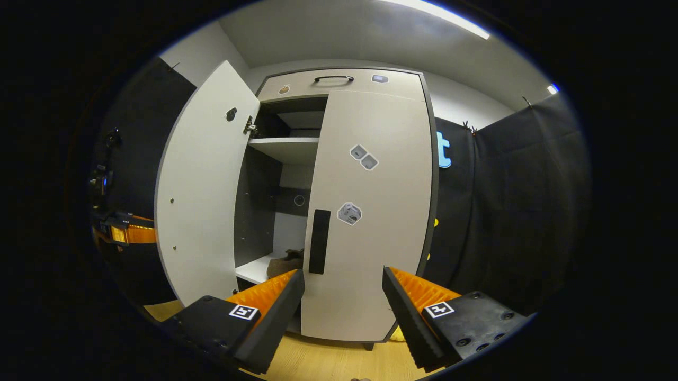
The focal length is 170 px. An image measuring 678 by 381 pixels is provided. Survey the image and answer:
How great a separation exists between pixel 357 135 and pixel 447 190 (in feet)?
2.614

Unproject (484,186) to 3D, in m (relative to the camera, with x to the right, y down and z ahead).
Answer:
(0.882, -0.063, 0.743)

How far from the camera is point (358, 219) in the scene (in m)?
0.333

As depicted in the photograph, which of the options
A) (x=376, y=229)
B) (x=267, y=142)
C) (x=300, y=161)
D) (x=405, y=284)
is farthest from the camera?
(x=300, y=161)

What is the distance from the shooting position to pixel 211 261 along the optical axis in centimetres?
30.8

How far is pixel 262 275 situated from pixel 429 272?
93.4 cm

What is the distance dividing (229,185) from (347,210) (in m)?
0.335

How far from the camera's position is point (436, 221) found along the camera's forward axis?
2.818 ft

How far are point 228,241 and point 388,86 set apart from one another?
26.74 inches

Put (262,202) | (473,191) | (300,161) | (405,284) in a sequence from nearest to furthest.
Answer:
(405,284) < (262,202) < (300,161) < (473,191)

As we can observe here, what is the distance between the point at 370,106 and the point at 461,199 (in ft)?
2.848

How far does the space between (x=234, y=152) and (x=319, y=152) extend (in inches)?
10.16

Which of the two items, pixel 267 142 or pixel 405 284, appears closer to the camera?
pixel 405 284

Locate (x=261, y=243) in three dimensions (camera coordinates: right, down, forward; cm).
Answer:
(-31.1, 21.6, 58.6)

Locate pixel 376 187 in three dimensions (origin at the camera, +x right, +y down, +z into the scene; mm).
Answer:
(73, -18, 335)

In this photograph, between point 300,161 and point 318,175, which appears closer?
point 318,175

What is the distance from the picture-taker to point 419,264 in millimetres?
309

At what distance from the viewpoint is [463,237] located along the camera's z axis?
0.808m

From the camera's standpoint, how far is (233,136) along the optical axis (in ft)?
1.220

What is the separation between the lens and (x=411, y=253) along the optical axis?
0.312 m

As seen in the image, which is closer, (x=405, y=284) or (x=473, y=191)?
(x=405, y=284)

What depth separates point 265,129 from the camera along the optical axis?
529 mm

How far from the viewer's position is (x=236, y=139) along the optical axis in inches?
15.27
